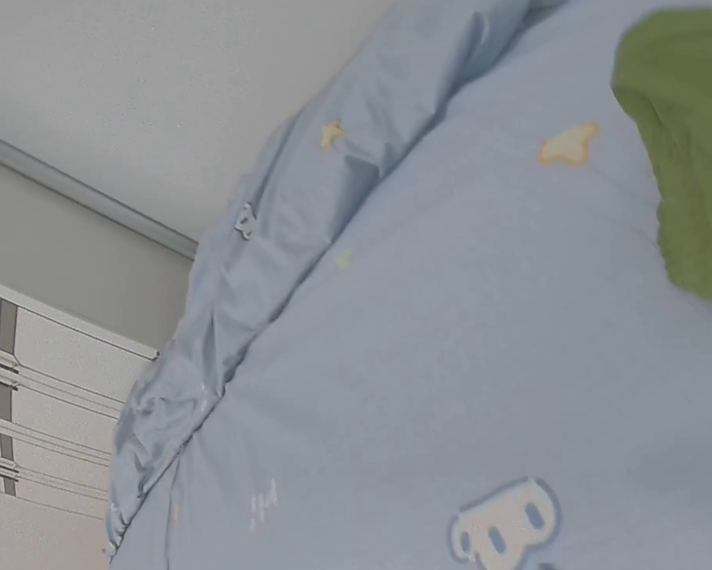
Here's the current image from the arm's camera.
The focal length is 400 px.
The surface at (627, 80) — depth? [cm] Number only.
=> 10.6
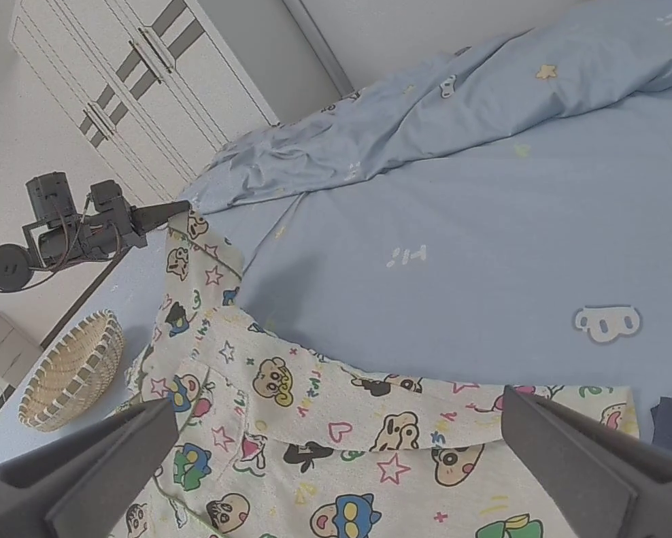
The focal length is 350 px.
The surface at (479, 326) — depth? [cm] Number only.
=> 30.3
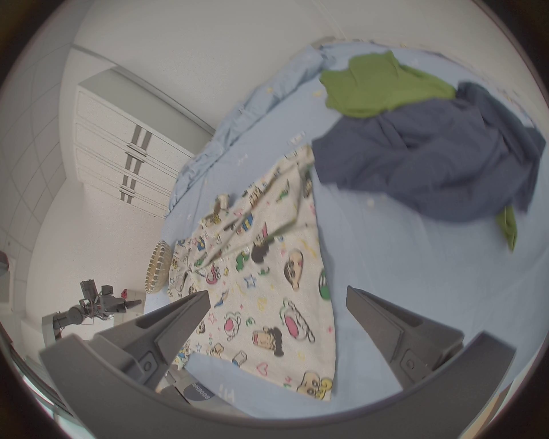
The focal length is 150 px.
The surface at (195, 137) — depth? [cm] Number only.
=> 135.3
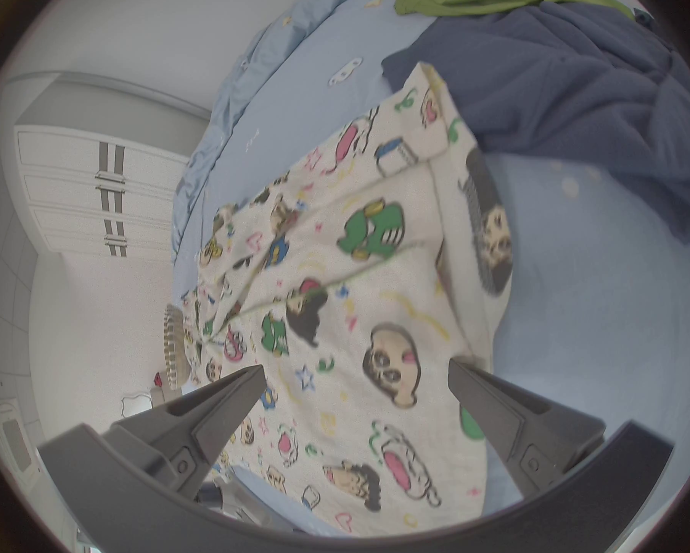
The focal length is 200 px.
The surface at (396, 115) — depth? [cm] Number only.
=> 10.5
